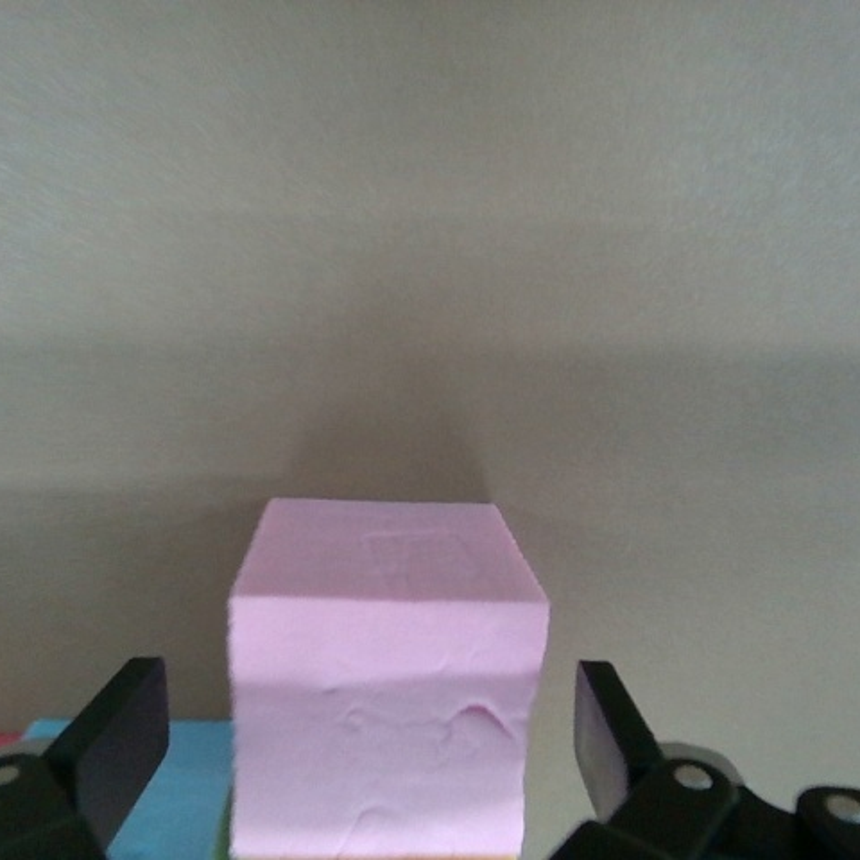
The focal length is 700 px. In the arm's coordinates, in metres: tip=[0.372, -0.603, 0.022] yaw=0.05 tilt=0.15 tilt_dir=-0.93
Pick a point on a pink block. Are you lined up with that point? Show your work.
Pink block: pixel (382, 688)
Going straight down, the gripper lands at: (370, 700)
Gap right in the image ≈ 0.002 m
Gap up in the image ≈ 0.026 m
Image right, in the arm's axes = (cos(yaw), sin(yaw)) = (cos(0.05), sin(0.05)) = (0.999, 0.050)
Image up, in the arm's axes = (-sin(yaw), cos(yaw)) = (-0.050, 0.999)
Move = gap right × image right + gap up × image up = 0.002 × (0.999, 0.050) + 0.026 × (-0.050, 0.999) = (0.001, 0.026) m
New position = tip + move = (0.372, -0.603) + (0.001, 0.026) = (0.373, -0.577) m
Distance to move = √(0.001² + 0.026²) = 0.026 m
Lined up (within 0.02 m)? 0.026 ≥ 0.02, so no
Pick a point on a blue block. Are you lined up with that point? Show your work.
Blue block: pixel (185, 789)
Going straight down, the gripper lands at: (370, 700)
Gap right in the image ≈ -0.047 m
Gap up in the image ≈ -0.028 m
Image right, in the arm's axes = (cos(yaw), sin(yaw)) = (cos(0.05), sin(0.05)) = (0.999, 0.050)
Image up, in the arm's axes = (-sin(yaw), cos(yaw)) = (-0.050, 0.999)
Move = gap right × image right + gap up × image up = -0.047 × (0.999, 0.050) + (-0.028) × (-0.050, 0.999) = (-0.046, -0.030) m
New position = tip + move = (0.372, -0.603) + (-0.046, -0.030) = (0.326, -0.633) m
Distance to move = √((-0.046)² + (-0.030)²) = 0.055 m
Lined up (within 0.02 m)? 0.055 ≥ 0.02, so no
